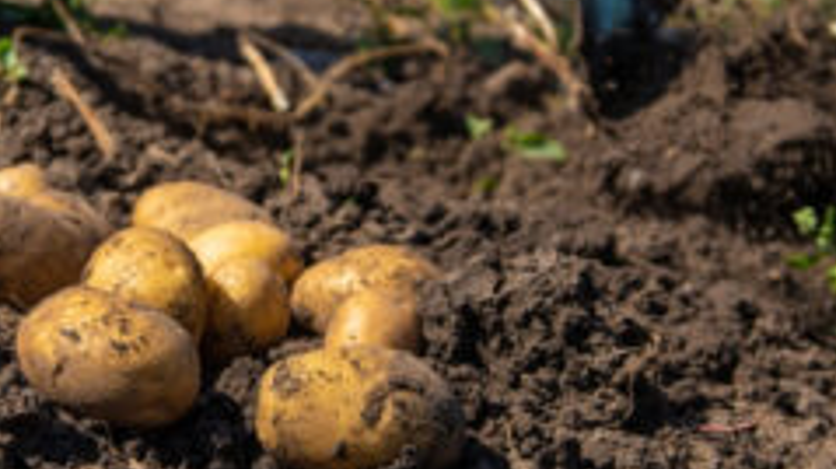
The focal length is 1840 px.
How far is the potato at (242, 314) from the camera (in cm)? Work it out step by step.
Edge pixels: (247, 255), (247, 356)
Real size ≈ 13.8 cm
Size in pixels = 356 - 255 = 101 px
Distance from the camera = focal length * real size / size in pixels = 1840 * 13.8 / 101 = 251.4 cm
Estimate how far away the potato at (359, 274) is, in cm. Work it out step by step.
Edge pixels: (292, 315), (424, 256)
Real size ≈ 20.4 cm
Size in pixels = sqrt((424 - 292)^2 + (315 - 256)^2) = 145 px
Distance from the camera = focal length * real size / size in pixels = 1840 * 20.4 / 145 = 258.9 cm
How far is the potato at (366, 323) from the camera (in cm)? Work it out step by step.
Edge pixels: (327, 322), (421, 328)
Real size ≈ 12.8 cm
Size in pixels = sqrt((421 - 327)^2 + (328 - 322)^2) = 94 px
Distance from the camera = focal length * real size / size in pixels = 1840 * 12.8 / 94 = 250.6 cm
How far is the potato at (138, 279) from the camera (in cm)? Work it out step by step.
Edge pixels: (90, 255), (207, 314)
Real size ≈ 17.3 cm
Size in pixels = sqrt((207 - 90)^2 + (314 - 255)^2) = 131 px
Distance from the camera = focal length * real size / size in pixels = 1840 * 17.3 / 131 = 243.0 cm
